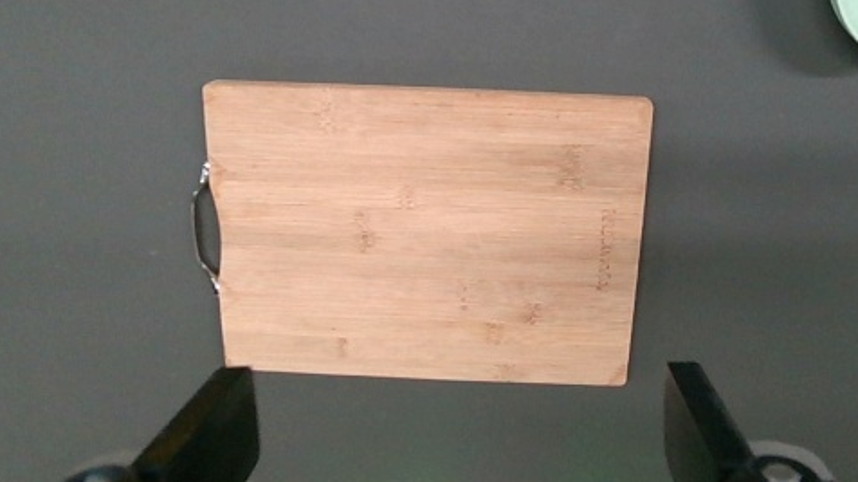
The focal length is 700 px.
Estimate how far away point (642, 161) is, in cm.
51.9
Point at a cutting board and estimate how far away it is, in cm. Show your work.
Pixel: (415, 231)
Endpoints: (220, 225), (638, 241)
Span in pixels = sqrt((638 - 220)^2 + (241 - 225)^2) = 418 px
Real span ≈ 32.3 cm
Depth = focal length * real span / span in pixels = 700 * 32.3 / 418 = 54.1 cm
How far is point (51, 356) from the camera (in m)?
0.583
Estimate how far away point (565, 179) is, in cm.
52.4
